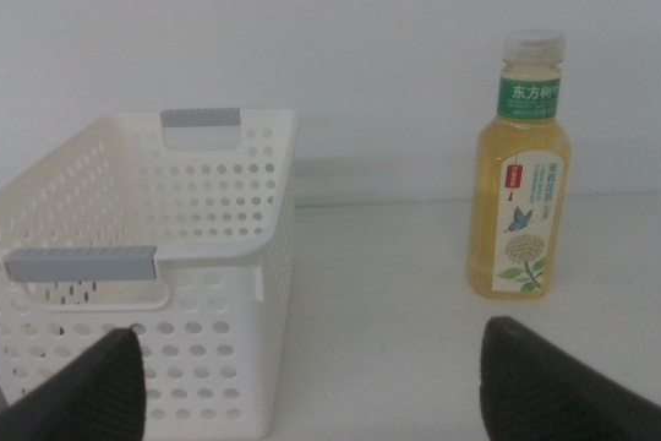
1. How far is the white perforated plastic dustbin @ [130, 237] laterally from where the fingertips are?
161 mm left.
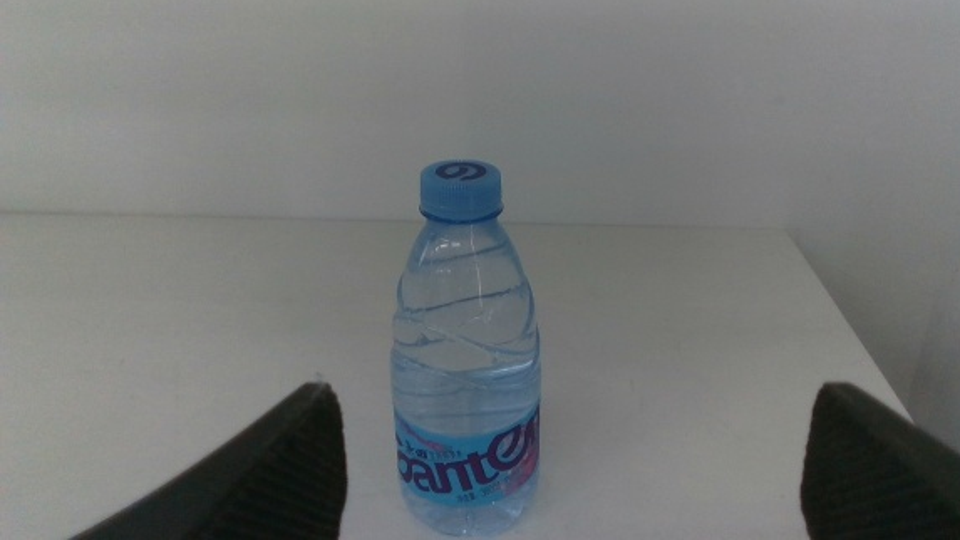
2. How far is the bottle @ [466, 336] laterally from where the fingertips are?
36 mm left.
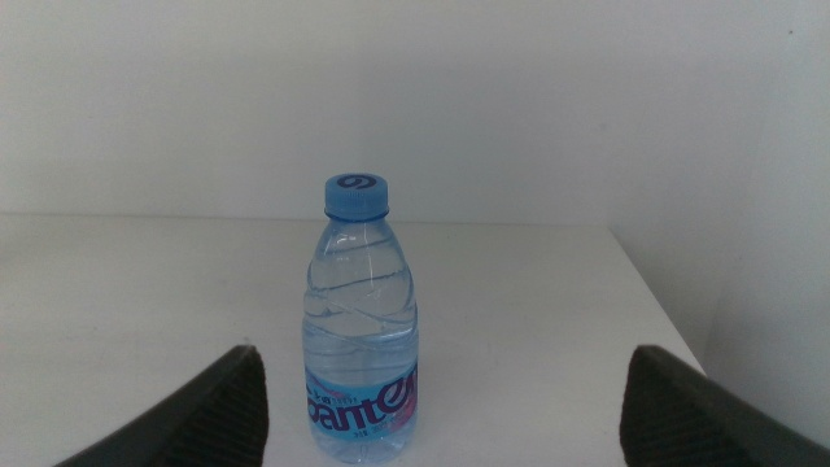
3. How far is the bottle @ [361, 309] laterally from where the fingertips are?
36 mm left.
